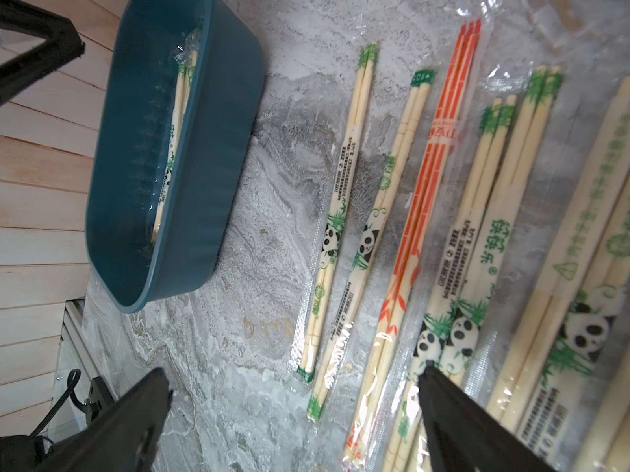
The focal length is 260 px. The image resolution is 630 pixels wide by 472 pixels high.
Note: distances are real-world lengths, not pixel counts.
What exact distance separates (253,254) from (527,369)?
0.17m

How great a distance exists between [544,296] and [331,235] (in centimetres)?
10.3

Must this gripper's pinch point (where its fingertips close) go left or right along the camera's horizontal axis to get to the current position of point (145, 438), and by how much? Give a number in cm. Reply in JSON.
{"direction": "left", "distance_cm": 4.4}

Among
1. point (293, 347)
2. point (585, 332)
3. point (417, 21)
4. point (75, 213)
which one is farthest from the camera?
point (75, 213)

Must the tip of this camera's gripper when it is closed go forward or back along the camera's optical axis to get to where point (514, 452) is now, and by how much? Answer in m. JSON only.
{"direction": "back", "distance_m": 0.029}

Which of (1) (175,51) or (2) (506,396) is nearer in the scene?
(2) (506,396)

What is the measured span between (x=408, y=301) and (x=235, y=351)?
151mm

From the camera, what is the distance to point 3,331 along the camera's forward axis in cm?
43.1

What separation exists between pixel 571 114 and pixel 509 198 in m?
0.04

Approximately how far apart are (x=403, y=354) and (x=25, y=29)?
0.27 metres

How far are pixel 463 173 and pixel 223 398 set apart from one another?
24.1 cm

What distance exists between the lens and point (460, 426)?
0.266ft

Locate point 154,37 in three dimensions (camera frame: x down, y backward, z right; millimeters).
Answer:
(-177, -239, -154)

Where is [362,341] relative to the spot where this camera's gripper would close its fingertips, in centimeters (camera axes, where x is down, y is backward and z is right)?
(1.0, -6.6, 3.4)

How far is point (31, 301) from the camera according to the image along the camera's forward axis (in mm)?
452

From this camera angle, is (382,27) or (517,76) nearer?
(517,76)

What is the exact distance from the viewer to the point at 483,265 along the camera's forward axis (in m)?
0.13

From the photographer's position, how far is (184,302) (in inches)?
10.46

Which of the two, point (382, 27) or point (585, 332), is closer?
point (585, 332)

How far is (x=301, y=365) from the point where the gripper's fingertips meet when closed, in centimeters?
9.0

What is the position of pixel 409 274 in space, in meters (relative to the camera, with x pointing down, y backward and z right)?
(0.019, -0.144, 0.049)

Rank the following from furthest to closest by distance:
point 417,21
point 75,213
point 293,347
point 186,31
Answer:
point 75,213, point 186,31, point 293,347, point 417,21

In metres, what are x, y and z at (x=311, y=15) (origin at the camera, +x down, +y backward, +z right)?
(-0.150, -0.191, -0.003)

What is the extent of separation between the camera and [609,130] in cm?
10.8

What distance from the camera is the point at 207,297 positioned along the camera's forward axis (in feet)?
0.80

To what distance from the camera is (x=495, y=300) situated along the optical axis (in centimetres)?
12.9

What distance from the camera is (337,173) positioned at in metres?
0.17
